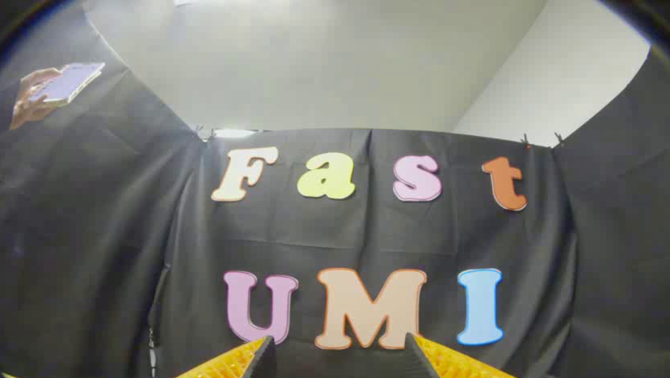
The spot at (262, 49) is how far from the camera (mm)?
Somewhere near 1961 millimetres.
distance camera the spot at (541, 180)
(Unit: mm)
Depth: 985 millimetres.
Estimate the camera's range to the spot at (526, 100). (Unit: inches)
I'd estimate 57.0 inches.
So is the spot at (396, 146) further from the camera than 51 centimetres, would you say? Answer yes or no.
Yes
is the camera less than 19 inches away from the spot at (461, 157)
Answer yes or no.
No
